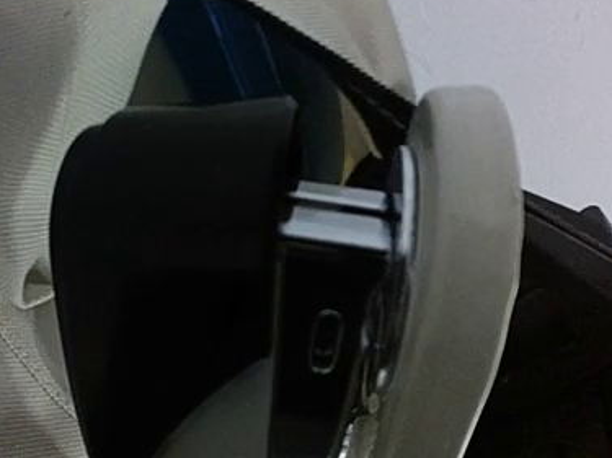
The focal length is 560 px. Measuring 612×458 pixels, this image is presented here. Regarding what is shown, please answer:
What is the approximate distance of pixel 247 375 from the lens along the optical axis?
6.7 centimetres

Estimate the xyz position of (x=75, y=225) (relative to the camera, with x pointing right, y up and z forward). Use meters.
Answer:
(-0.027, 0.000, 0.062)

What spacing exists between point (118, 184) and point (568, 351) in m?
0.110

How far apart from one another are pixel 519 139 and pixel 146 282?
2.220ft

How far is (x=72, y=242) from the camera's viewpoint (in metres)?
0.062

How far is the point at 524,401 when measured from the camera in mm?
134

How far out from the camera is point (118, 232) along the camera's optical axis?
0.062 meters

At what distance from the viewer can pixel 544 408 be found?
131 millimetres

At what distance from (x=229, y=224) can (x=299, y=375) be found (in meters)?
0.021

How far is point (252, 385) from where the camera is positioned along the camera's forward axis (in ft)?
0.220

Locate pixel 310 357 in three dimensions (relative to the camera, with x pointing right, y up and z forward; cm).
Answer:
(0.1, -1.5, 6.6)

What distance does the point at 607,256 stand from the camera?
0.434 feet

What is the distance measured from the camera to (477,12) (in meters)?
0.621

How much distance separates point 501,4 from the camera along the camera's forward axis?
609 millimetres

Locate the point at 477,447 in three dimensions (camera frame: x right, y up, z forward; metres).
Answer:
(0.047, -0.059, 0.137)
